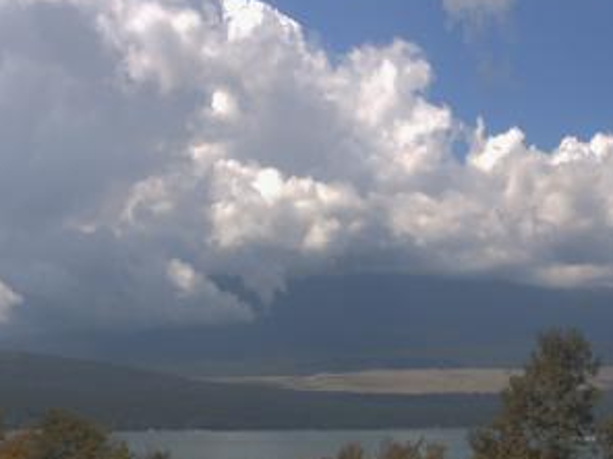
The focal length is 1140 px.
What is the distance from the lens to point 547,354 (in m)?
42.5

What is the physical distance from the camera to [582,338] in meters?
42.9

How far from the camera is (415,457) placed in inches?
2726

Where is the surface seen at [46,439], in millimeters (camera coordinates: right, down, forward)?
(-12521, 10157, 55064)

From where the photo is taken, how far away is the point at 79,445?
2107 inches

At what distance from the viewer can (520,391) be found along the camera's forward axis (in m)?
42.2

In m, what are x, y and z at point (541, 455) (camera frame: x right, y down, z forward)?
(8.47, 8.19, 40.82)

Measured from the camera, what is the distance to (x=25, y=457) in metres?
54.7

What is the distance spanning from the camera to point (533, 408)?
41688 mm

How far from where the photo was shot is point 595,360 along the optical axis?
4331 centimetres

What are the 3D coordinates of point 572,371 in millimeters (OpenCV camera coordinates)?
(9913, 5300, 42206)

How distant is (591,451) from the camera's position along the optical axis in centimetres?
4235
